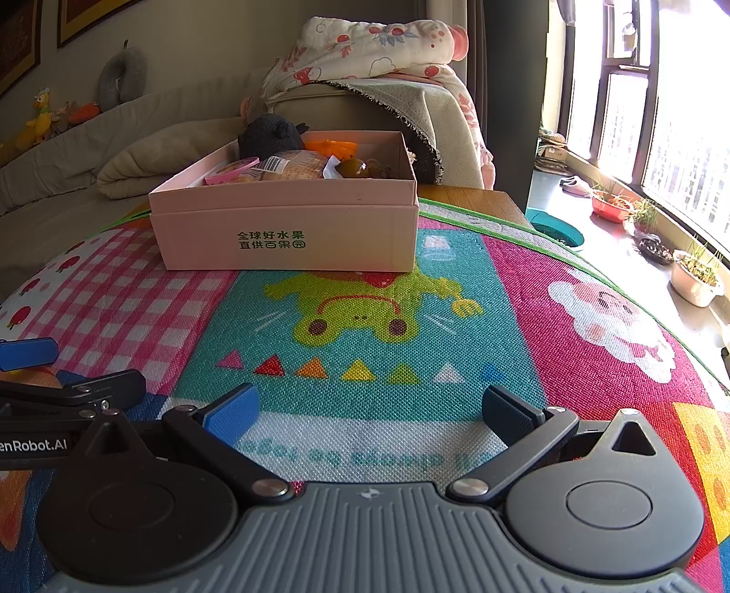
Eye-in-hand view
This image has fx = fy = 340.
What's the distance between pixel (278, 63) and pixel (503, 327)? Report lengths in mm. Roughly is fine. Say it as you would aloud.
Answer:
five hundred fifty-six millimetres
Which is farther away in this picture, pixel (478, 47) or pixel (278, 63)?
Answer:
pixel (478, 47)
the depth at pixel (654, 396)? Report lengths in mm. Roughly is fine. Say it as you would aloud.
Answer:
one hundred forty-one millimetres
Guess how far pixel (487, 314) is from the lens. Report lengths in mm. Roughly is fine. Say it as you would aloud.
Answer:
two hundred two millimetres
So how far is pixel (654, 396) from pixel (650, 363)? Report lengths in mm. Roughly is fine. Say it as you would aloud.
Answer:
thirty-two millimetres
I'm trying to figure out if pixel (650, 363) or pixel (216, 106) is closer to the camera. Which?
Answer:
pixel (650, 363)
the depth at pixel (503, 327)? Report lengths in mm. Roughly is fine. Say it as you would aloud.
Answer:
one hundred ninety-three millimetres
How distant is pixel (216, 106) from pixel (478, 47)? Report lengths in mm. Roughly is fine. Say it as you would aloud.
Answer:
seven hundred eighty-nine millimetres
